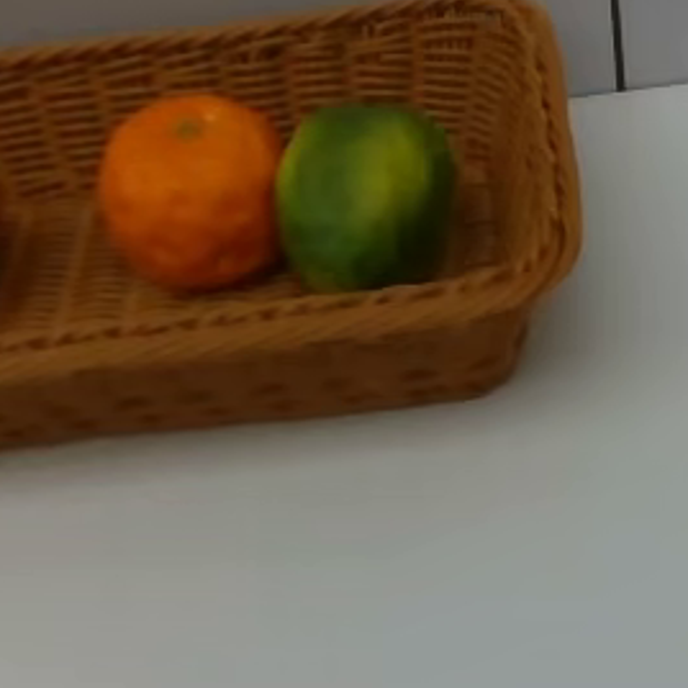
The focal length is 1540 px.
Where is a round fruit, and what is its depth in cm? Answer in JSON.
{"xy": [183, 188], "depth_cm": 56.6}
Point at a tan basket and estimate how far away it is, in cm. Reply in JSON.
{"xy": [60, 350], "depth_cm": 50.1}
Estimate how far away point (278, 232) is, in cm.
58.6
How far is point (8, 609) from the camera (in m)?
0.509
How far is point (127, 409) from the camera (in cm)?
54.4
